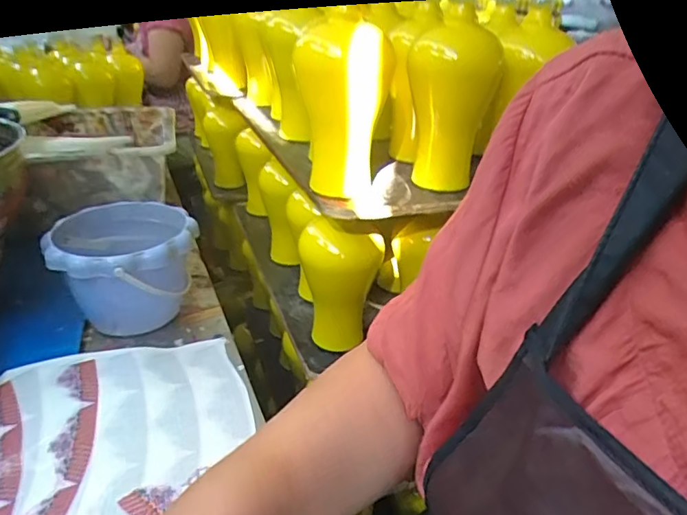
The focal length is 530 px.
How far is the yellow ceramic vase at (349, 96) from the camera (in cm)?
57.7
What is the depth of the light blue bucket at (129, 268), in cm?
62.3
